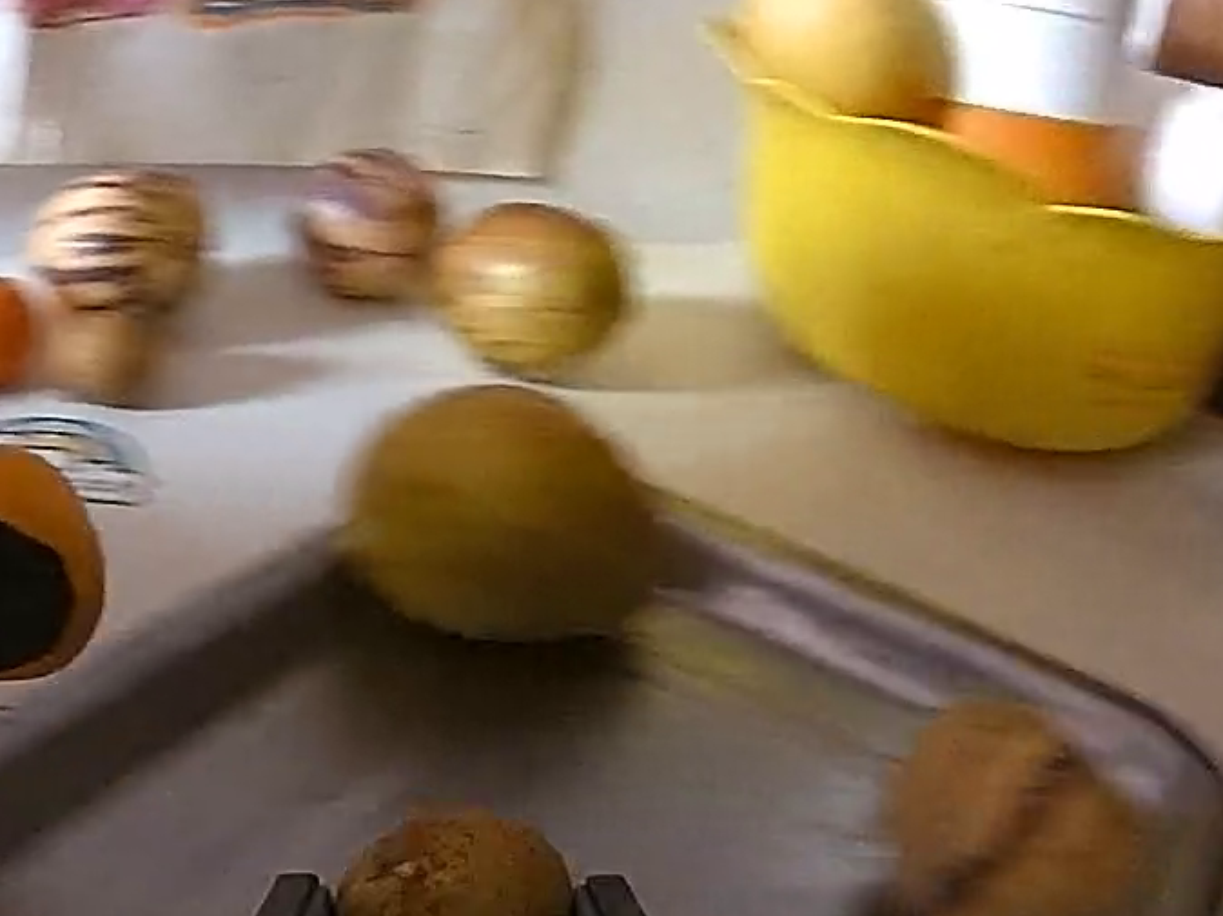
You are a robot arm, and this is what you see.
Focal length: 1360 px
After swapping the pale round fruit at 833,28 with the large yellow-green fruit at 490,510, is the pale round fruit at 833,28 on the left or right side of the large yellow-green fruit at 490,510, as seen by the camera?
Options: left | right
left

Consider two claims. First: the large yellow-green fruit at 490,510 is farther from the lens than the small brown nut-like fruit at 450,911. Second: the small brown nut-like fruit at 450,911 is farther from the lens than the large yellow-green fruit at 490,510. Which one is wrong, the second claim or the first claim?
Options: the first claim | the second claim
the second claim

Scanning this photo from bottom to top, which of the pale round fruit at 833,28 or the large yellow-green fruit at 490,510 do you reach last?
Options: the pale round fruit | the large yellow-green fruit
the pale round fruit

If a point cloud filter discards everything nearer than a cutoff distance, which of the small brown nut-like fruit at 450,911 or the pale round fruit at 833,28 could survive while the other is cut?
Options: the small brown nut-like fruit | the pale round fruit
the pale round fruit

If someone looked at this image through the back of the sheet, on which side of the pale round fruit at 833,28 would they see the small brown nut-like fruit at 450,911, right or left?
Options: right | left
right

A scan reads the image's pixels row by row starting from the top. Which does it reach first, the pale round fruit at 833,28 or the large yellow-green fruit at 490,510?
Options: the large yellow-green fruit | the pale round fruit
the pale round fruit

